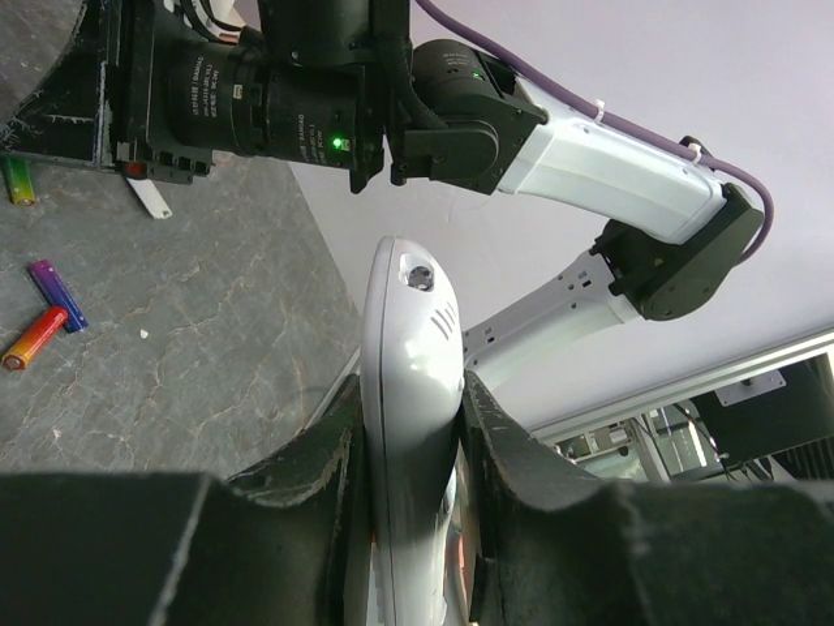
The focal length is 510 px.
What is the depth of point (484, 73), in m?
0.285
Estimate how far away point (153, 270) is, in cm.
38.2
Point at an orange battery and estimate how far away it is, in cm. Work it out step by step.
Position in the image: (30, 344)
Edges: (9, 368), (60, 308)
Size in the image = sqrt((60 - 9)^2 + (368 - 308)^2) = 79 px
Actual size ≈ 4.2 cm
Distance from the camera = focal length * actual size / size in the image = 510 * 4.2 / 79 = 27.1 cm
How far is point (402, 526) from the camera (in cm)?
10.4
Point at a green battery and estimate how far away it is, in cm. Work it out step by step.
Position in the image: (16, 168)
Edges: (12, 158), (23, 205)
Size in the image = sqrt((23 - 12)^2 + (205 - 158)^2) = 48 px
Actual size ≈ 2.8 cm
Distance from the camera = focal length * actual size / size in the image = 510 * 2.8 / 48 = 29.8 cm
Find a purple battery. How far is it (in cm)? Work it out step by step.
Position in the image: (42, 270)
Edges: (36, 262), (79, 330)
Size in the image = sqrt((79 - 36)^2 + (330 - 262)^2) = 80 px
Actual size ≈ 4.3 cm
Distance from the camera = focal length * actual size / size in the image = 510 * 4.3 / 80 = 27.4 cm
